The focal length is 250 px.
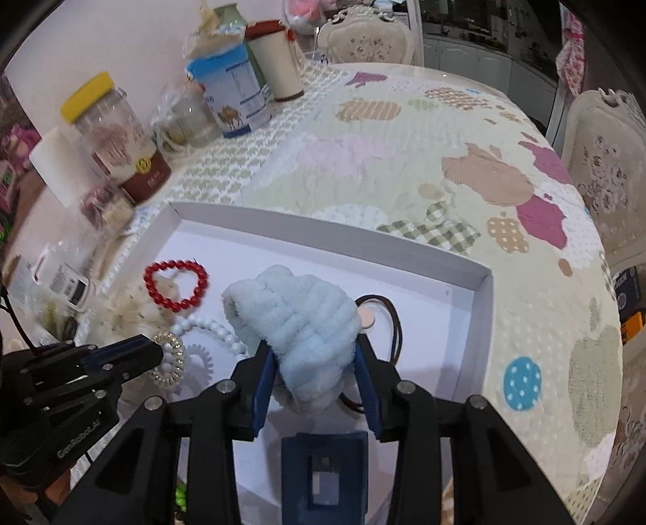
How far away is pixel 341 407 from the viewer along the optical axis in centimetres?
14.4

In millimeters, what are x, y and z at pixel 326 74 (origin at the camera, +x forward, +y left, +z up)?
(473, -36, 514)

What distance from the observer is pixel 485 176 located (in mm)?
219

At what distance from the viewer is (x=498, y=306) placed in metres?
0.15

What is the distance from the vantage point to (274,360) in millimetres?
109

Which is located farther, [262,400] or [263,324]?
[263,324]

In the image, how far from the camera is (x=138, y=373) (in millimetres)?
123

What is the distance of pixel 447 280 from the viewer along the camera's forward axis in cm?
16.8

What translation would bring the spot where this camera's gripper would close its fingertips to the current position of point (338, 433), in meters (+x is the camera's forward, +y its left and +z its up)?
(0.006, -0.016, -0.065)

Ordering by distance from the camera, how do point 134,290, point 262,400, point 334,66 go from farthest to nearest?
point 334,66 → point 134,290 → point 262,400

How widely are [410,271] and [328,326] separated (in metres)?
0.10

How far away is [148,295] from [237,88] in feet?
1.12

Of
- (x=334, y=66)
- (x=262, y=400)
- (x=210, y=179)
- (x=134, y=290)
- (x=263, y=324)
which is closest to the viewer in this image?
(x=262, y=400)

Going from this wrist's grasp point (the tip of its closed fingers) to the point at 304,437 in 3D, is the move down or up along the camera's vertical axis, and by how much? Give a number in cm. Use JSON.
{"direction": "down", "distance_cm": 5.4}

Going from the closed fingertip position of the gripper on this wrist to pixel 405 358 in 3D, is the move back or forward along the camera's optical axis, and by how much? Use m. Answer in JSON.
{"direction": "forward", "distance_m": 0.022}

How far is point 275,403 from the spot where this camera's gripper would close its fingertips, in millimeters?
62

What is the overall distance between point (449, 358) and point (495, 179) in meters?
0.22

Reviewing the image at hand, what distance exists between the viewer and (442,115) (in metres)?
0.30

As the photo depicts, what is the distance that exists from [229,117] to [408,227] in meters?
0.35

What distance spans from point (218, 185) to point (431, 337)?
307mm

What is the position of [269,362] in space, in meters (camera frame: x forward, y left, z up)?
(0.097, 0.018, -0.036)

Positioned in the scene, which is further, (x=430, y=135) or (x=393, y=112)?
(x=393, y=112)

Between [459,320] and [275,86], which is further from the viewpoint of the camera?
[275,86]

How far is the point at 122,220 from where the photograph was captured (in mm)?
300

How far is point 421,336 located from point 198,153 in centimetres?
45.8

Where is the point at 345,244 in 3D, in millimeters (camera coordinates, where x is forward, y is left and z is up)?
(192, -26, 24)

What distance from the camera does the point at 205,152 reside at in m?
0.38
